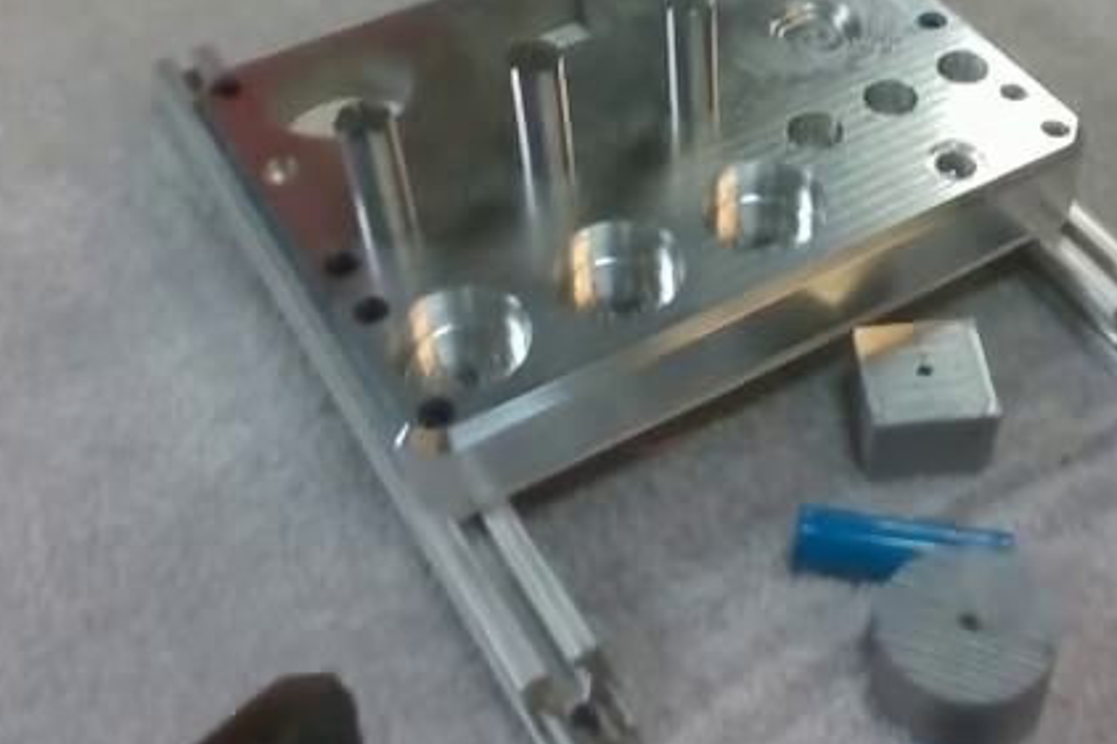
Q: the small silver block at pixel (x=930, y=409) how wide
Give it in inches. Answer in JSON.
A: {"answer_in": 1.7}
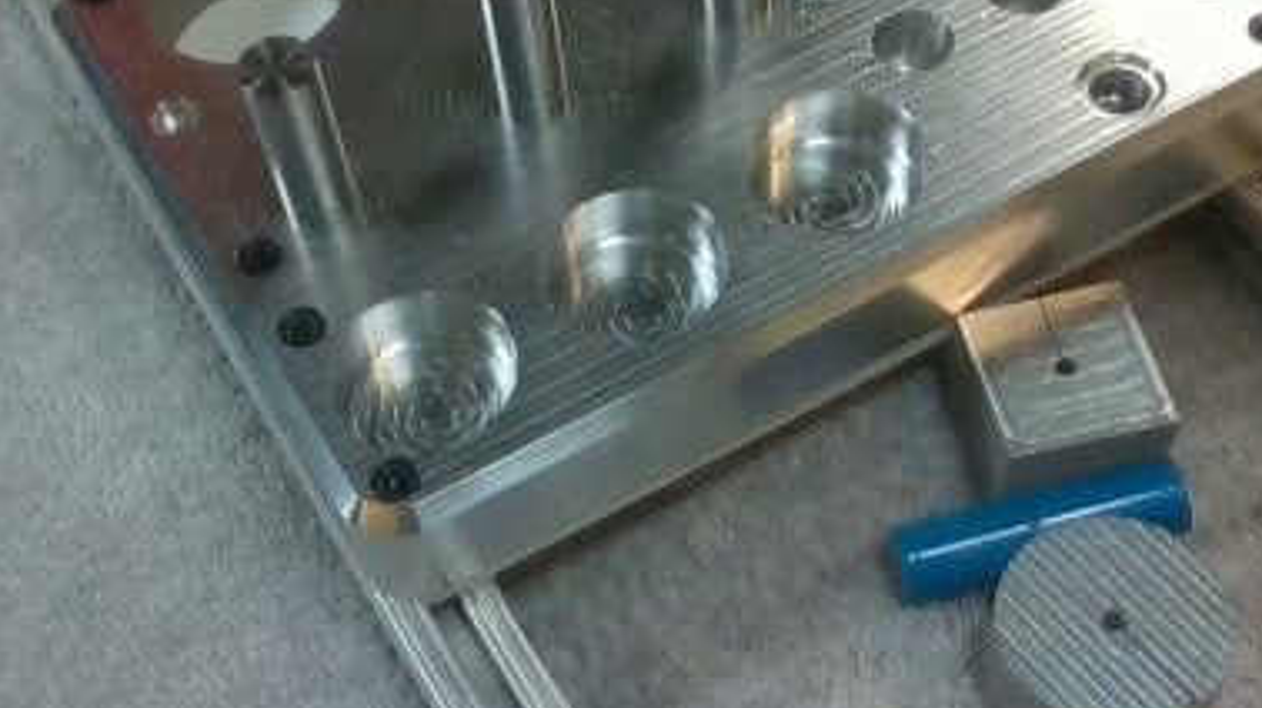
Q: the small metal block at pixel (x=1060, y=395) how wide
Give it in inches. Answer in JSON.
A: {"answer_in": 1.8}
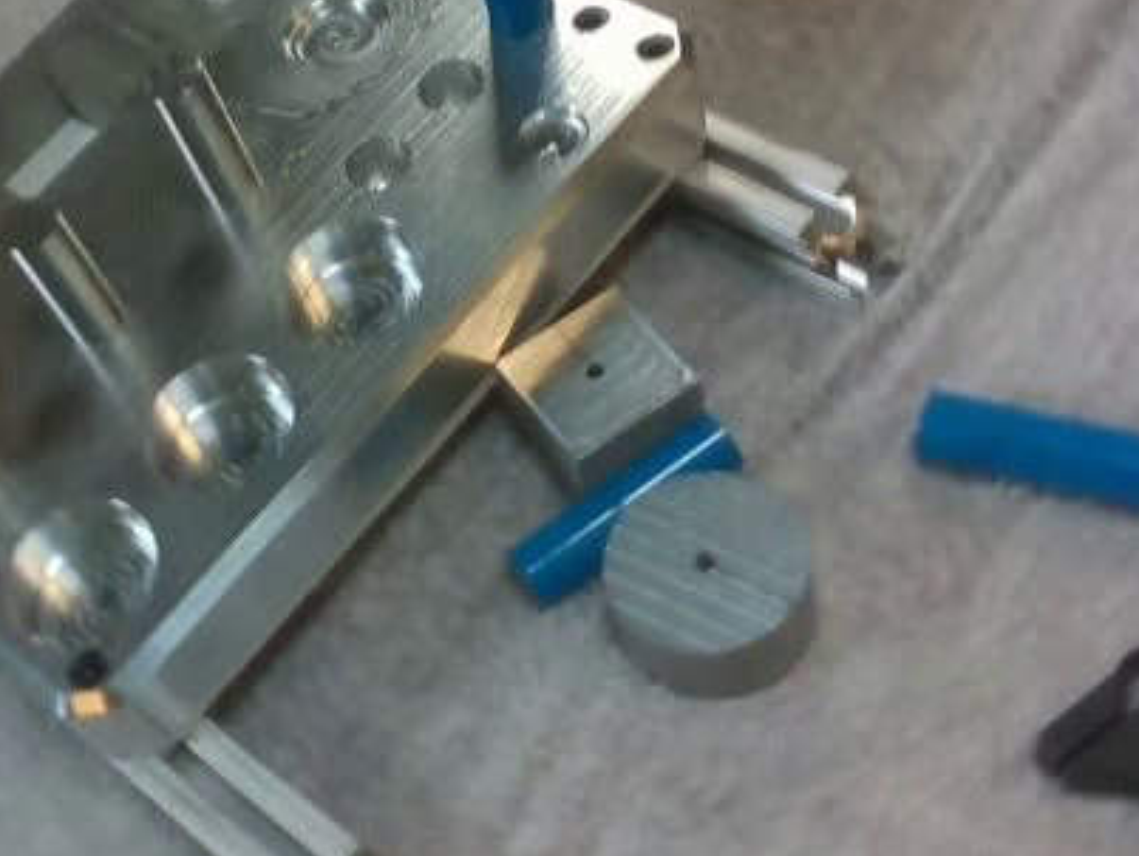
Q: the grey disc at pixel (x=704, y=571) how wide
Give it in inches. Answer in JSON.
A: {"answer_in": 1.9}
